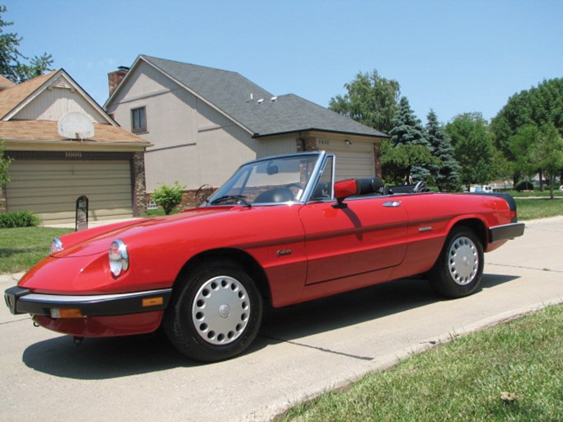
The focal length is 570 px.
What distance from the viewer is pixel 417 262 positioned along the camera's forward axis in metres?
5.46

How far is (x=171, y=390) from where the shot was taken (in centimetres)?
364

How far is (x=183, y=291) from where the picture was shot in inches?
156

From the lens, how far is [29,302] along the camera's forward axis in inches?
153

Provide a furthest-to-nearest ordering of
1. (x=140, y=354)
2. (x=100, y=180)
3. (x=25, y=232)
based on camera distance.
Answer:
1. (x=100, y=180)
2. (x=25, y=232)
3. (x=140, y=354)

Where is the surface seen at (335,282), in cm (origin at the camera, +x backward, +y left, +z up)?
(-479, -46, -60)

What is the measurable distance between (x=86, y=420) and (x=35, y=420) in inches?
12.0

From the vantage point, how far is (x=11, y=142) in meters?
18.3

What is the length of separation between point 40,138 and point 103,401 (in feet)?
57.5

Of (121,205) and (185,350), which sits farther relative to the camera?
(121,205)

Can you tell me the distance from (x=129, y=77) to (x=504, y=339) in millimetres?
28619

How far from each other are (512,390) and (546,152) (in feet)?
104

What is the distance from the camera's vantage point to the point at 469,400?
9.94ft

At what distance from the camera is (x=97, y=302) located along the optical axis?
3664 millimetres

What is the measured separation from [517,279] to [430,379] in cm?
404

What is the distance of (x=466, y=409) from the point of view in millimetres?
2930

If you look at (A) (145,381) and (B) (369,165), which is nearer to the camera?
(A) (145,381)

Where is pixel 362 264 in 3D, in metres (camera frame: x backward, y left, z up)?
(-4.95, -0.70, -0.46)

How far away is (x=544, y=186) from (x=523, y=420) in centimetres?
7355

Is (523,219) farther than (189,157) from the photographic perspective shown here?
No

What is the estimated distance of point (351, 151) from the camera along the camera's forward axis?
86.2 ft

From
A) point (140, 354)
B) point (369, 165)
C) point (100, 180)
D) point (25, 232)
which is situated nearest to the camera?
point (140, 354)

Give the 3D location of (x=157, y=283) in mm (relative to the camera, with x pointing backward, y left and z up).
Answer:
(-3834, 834, -483)
